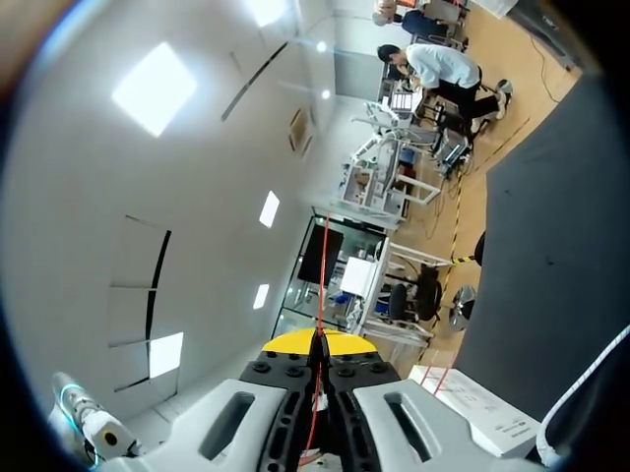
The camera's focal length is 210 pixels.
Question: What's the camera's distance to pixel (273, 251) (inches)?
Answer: 174.8 in

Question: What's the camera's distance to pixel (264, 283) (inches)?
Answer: 177.1 in

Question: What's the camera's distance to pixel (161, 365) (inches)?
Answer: 63.0 in

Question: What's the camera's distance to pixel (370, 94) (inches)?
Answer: 178.4 in

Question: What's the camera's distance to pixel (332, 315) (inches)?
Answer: 217.4 in

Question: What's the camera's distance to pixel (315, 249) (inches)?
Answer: 86.7 in

